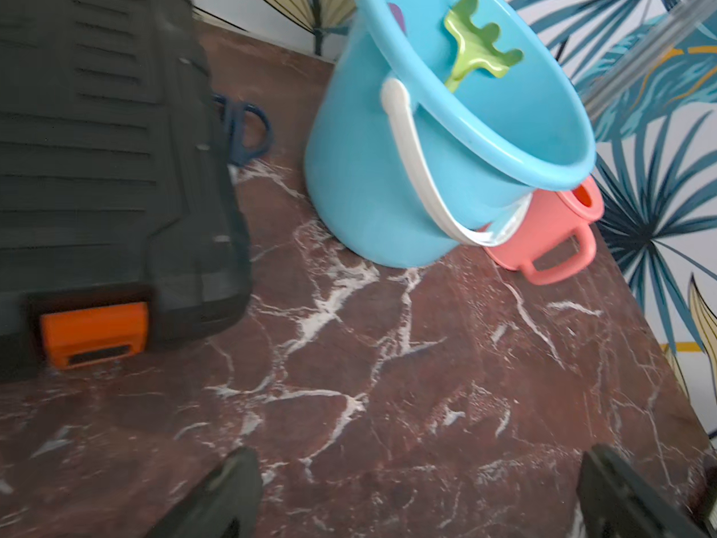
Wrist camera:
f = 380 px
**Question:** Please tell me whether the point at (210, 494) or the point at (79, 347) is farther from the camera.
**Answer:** the point at (79, 347)

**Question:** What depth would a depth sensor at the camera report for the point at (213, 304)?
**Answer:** 0.218 metres

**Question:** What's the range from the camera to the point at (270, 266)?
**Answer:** 0.317 metres

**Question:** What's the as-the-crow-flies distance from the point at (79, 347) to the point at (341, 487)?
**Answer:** 0.171 metres

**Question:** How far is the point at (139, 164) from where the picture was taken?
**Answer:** 0.220 metres

